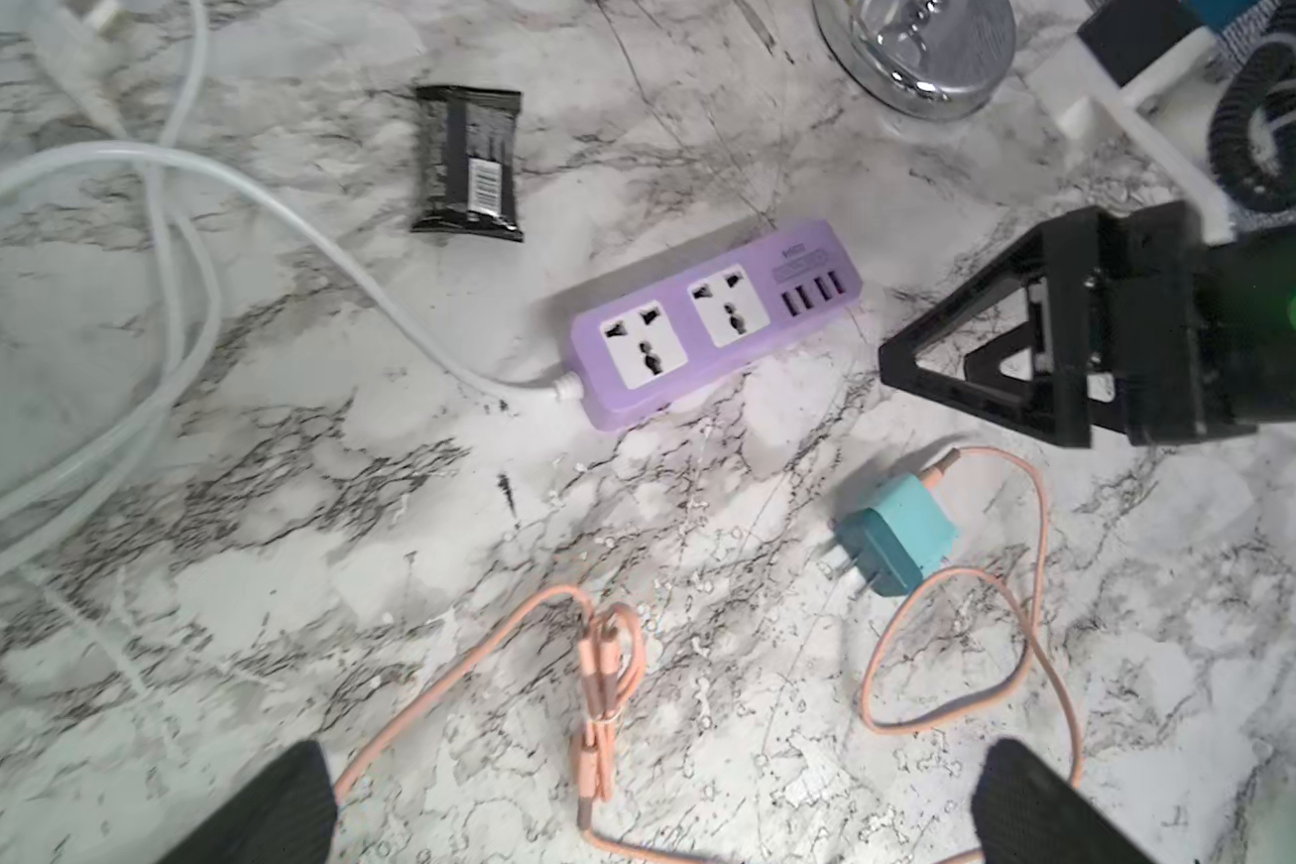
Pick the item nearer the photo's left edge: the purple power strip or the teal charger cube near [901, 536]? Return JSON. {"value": "the purple power strip"}
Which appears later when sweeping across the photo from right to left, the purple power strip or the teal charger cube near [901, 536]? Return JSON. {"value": "the purple power strip"}
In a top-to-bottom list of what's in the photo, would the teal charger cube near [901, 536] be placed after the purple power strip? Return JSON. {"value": "yes"}
